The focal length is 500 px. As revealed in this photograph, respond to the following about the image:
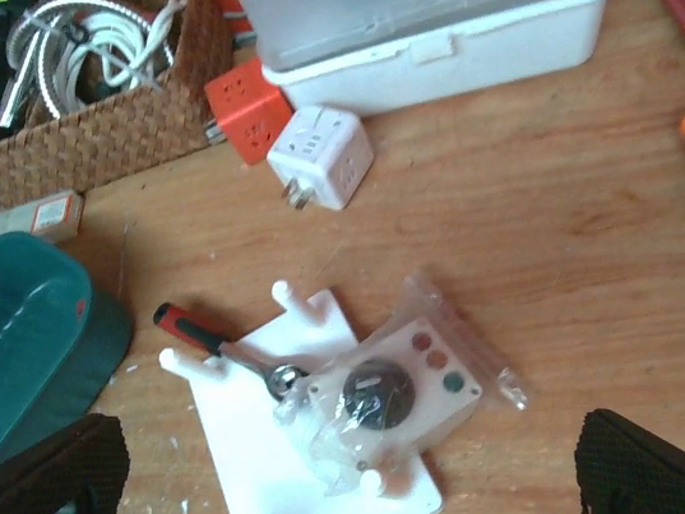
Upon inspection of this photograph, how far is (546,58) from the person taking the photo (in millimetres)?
385

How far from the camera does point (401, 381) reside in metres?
0.26

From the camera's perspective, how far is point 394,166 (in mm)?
407

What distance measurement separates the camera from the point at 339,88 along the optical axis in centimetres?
40.4

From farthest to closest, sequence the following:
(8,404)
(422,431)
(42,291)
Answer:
(42,291) → (8,404) → (422,431)

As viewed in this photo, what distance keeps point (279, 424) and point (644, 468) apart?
244 millimetres

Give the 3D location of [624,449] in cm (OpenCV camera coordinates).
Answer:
(4.5, 3.1, 7.7)

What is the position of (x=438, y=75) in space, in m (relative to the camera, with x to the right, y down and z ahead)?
(0.077, -0.145, 0.397)

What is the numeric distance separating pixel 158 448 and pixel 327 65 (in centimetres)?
31.0

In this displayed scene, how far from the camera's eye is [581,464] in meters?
0.09

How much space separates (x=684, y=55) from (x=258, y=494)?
1.437 ft

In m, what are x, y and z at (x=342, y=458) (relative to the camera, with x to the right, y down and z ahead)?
(0.000, 0.104, 0.255)

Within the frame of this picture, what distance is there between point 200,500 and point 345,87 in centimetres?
32.4

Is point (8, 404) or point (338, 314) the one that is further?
point (8, 404)

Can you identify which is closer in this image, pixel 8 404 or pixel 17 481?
pixel 17 481

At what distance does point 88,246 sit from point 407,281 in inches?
12.51

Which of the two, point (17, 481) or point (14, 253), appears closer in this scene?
point (17, 481)

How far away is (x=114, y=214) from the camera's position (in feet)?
1.58

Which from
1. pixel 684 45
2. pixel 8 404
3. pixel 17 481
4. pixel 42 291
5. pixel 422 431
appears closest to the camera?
pixel 17 481

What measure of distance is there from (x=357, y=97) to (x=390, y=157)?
0.189 ft

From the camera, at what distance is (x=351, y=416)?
25.8 cm

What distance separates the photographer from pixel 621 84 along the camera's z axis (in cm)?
37.8

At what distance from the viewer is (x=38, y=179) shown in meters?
0.48
